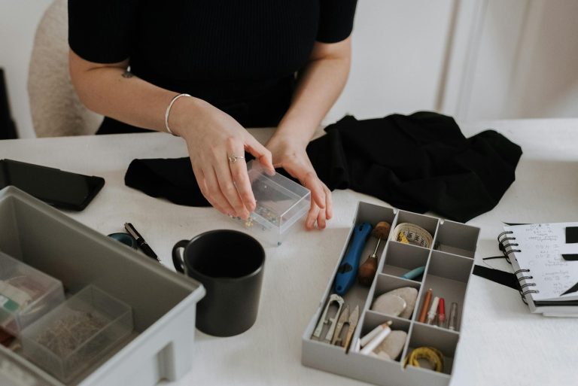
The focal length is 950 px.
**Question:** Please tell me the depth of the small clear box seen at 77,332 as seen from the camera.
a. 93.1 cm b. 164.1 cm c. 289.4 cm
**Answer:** a

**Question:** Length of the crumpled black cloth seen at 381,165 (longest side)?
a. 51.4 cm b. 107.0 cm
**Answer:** a

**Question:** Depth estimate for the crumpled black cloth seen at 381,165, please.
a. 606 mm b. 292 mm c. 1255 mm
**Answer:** c

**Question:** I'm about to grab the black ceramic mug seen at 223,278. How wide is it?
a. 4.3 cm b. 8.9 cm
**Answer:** b

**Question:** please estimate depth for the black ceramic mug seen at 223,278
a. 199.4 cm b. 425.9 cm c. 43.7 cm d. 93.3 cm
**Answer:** d

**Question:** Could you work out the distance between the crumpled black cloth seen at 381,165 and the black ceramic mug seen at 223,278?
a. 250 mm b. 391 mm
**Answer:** b

